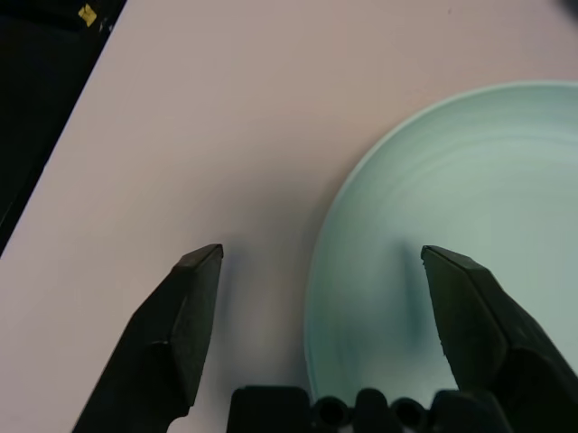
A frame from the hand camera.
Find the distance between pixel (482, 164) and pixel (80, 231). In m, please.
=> Roughly 0.19 meters
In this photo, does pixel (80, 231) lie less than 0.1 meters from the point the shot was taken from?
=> Nope
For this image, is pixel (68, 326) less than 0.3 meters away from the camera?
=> Yep
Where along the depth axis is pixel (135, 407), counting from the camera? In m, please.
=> Roughly 0.07 meters
